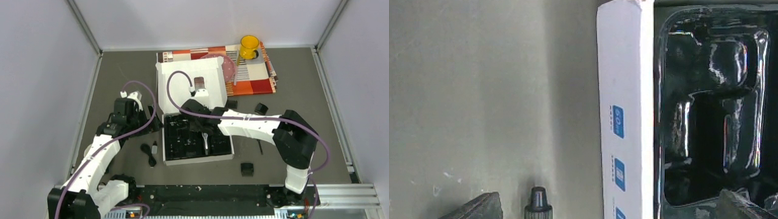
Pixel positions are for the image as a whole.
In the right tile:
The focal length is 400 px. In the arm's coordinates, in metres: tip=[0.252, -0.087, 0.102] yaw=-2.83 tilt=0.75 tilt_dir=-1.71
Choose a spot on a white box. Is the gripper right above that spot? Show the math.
White box: pixel (620, 161)
Spot straight below the gripper: (551, 155)
Gap right in the image ≈ 0.030 m
Gap up in the image ≈ 0.001 m
Image right, in the arm's axes = (cos(yaw), sin(yaw)) = (cos(-2.83), sin(-2.83)) = (-0.952, -0.307)
Image up, in the arm's axes = (-sin(yaw), cos(yaw)) = (0.307, -0.952)
Move = gap right · image right + gap up · image up = 0.030 · (-0.952, -0.307) + 0.001 · (0.307, -0.952) = (-0.028, -0.010) m
Target = tip + move = (0.252, -0.087) + (-0.028, -0.010) = (0.224, -0.097) m
Distance to move = √((-0.028)² + (-0.010)²) = 0.030 m
Lined up (within 0.02 m)? 0.030 ≥ 0.02, so no
